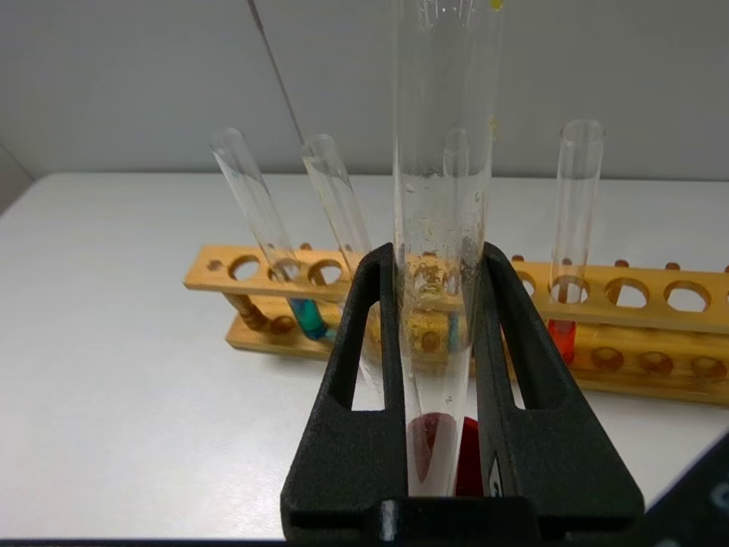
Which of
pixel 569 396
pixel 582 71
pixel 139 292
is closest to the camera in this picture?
pixel 569 396

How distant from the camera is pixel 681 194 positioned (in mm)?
410

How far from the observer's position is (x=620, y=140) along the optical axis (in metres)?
0.41

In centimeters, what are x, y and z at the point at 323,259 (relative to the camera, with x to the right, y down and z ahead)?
(-2.6, -0.9, 32.2)

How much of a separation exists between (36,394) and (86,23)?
34.0 centimetres

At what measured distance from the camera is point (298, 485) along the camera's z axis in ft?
0.25

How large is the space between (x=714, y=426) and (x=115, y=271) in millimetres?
518

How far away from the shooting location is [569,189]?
212 millimetres

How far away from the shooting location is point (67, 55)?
0.51 m

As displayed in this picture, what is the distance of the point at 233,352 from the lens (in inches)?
15.87

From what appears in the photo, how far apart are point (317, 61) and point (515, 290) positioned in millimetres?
386

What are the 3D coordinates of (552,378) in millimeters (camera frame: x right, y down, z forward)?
(37, 21, 94)

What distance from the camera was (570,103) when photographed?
15.73 inches

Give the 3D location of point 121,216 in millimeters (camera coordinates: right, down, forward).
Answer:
(-272, -64, 568)

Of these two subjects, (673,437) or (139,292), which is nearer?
(673,437)

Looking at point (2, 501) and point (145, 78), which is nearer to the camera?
point (2, 501)

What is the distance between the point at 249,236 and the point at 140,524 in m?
0.27

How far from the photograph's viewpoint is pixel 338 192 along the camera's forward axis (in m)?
0.26

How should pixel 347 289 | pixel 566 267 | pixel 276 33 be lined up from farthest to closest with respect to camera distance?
pixel 276 33 → pixel 347 289 → pixel 566 267

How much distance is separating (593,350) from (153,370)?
33.6cm

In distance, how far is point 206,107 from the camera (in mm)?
519

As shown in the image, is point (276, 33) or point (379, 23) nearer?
point (379, 23)

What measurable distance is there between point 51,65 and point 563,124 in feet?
1.69
